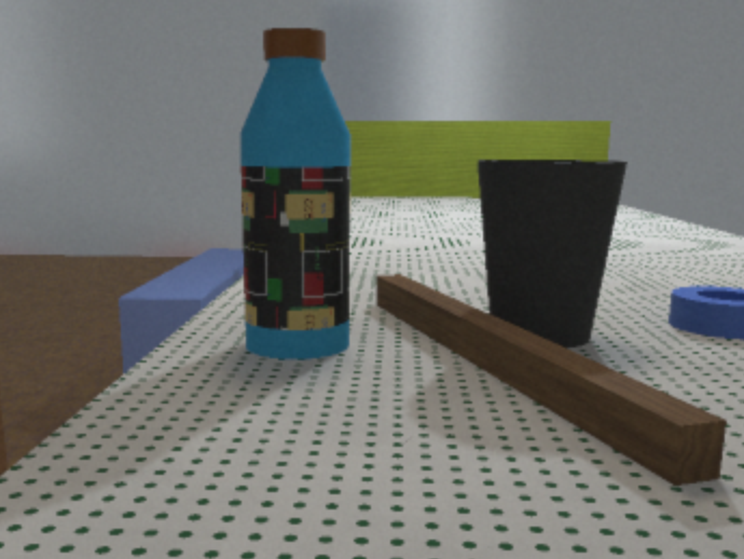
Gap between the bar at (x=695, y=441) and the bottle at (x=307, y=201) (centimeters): 4.7
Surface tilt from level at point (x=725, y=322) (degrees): 90
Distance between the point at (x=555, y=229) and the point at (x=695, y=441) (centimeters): 16.2
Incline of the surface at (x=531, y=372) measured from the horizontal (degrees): 90
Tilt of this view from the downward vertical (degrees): 80
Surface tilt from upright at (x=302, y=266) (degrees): 0
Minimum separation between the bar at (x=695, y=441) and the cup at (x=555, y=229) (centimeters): 1.4
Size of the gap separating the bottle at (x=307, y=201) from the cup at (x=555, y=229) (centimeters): 7.0
